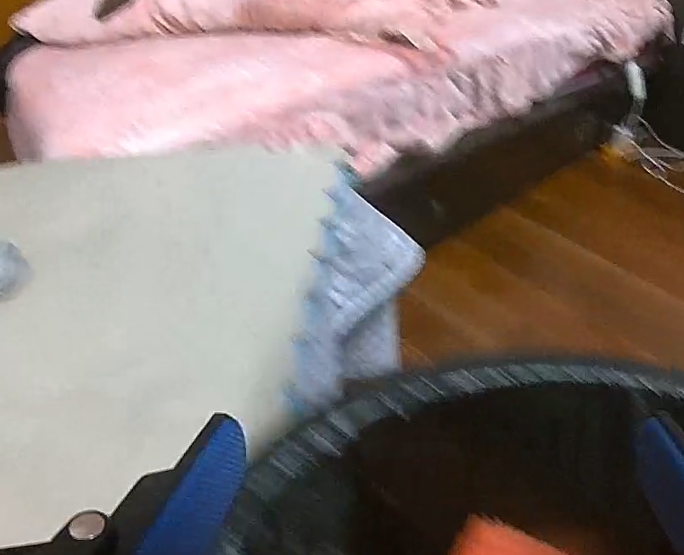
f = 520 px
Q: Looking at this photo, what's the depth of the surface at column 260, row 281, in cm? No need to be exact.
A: 33cm
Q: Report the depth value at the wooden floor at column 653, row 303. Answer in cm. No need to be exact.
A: 95cm
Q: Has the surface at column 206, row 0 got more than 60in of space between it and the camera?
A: nope
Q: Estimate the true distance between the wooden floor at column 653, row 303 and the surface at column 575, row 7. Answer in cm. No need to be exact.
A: 90cm
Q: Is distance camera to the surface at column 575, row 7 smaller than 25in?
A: nope
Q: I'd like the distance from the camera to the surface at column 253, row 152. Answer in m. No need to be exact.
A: 0.46m
